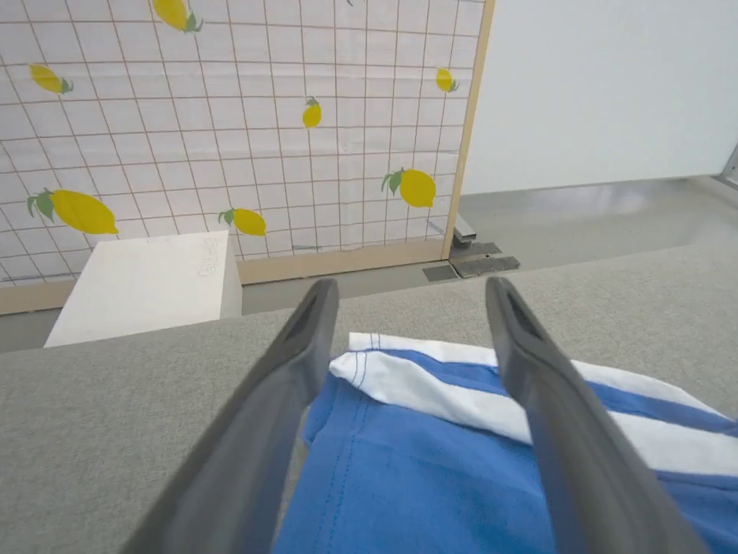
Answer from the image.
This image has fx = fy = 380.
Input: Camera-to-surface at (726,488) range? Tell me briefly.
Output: Close to 14.3cm.
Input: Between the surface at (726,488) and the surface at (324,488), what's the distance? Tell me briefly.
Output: About 17.0cm apart.
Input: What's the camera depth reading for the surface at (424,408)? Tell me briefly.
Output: Close to 18.9cm.
